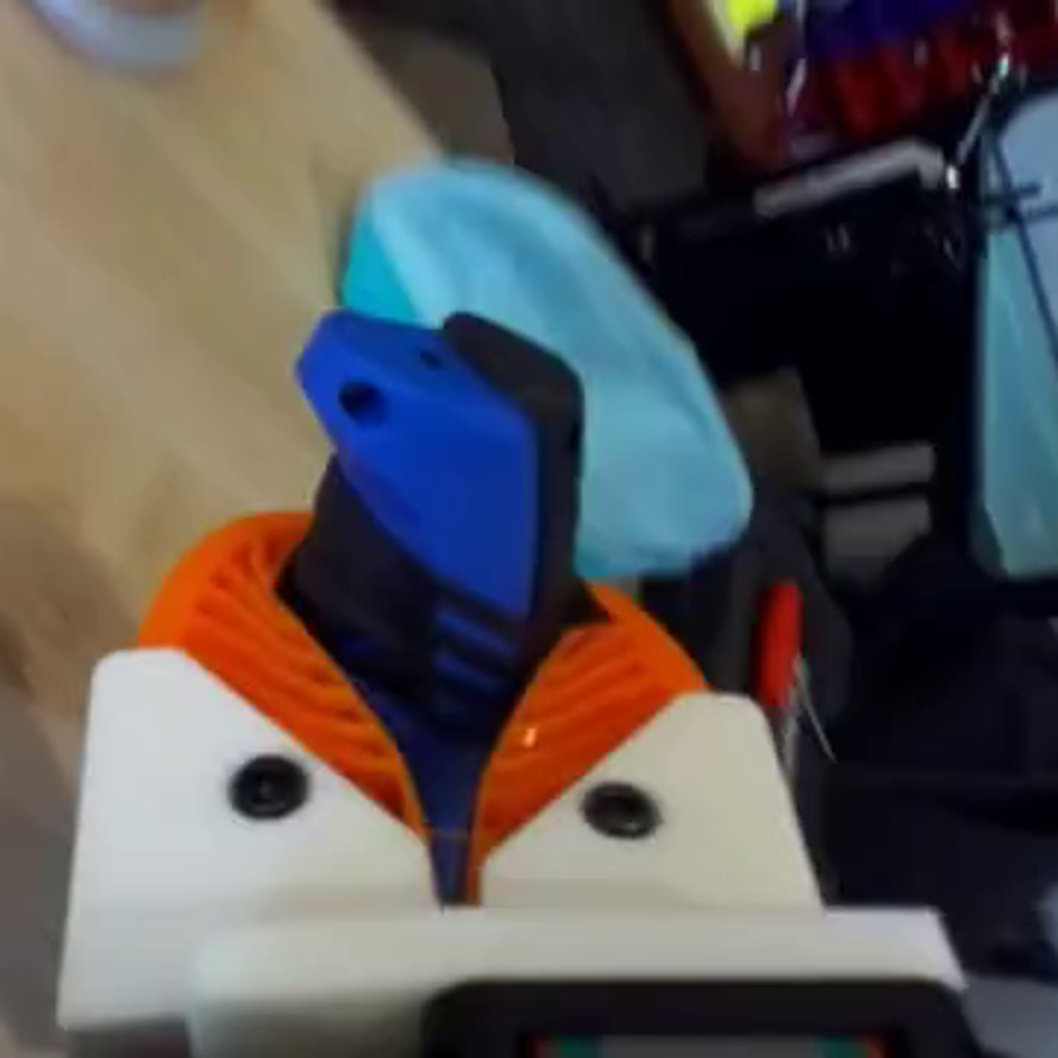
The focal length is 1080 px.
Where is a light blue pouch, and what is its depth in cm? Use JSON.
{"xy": [468, 239], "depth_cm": 39.9}
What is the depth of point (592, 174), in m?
2.408
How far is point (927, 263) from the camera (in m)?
1.862
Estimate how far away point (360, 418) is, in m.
0.176
